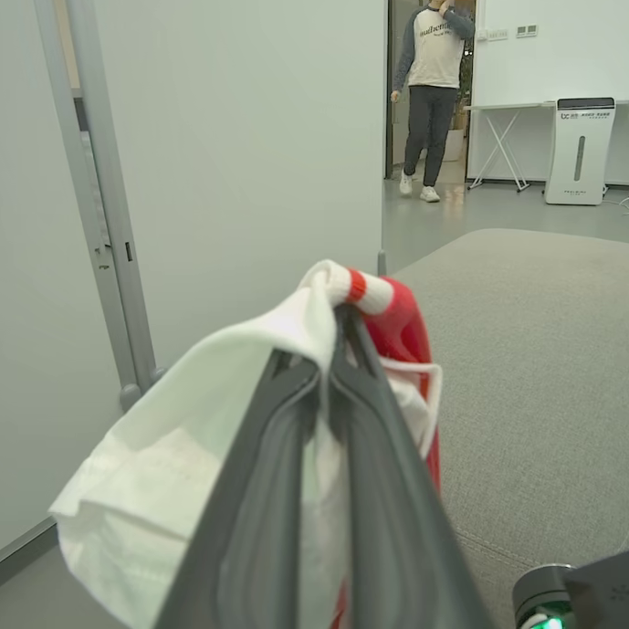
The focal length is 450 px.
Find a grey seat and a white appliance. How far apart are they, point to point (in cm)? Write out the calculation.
Grey seat: at (550, 306), depth ≈ 75.2 cm
White appliance: at (583, 116), depth ≈ 289.5 cm
Offset across the image ≈ 181.1 cm
Depth offset = 289.5 - 75.2 = 214.3 cm
Total distance = √(offset across the image² + depth offset²) = √(181.1² + 214.3²) = 280.6 cm
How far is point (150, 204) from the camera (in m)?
0.81
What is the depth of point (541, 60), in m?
3.24
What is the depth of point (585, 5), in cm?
296.0
